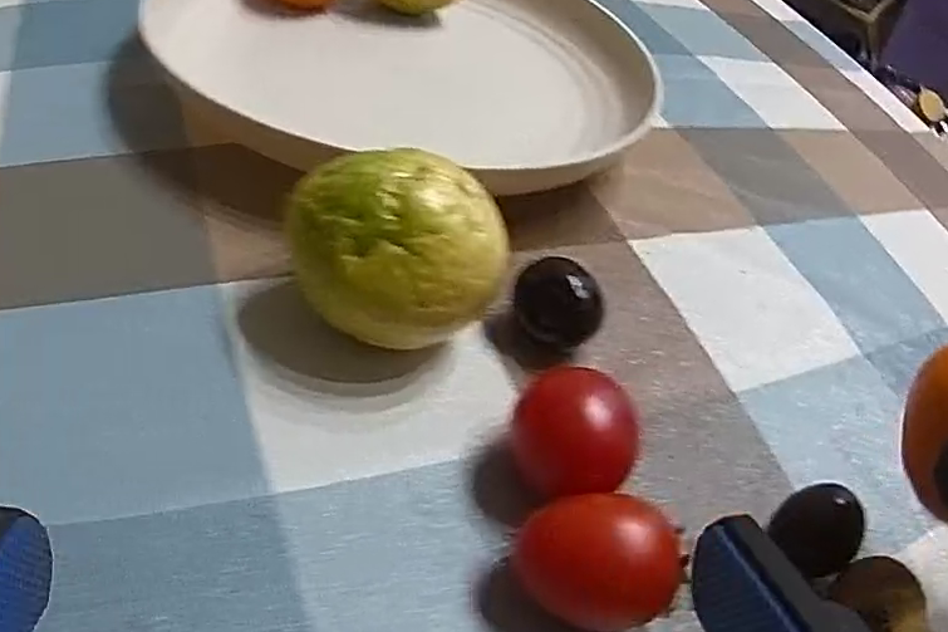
<question>Which sideways nudge to the large green fruit near <398, 246> is the risky one with the dark plum nearby, right or left from the camera's view?</question>
<answer>right</answer>
<question>Moving the large green fruit near <398, 246> only sideways to close the gap with the dark plum, does it go right or left?</question>
<answer>right</answer>
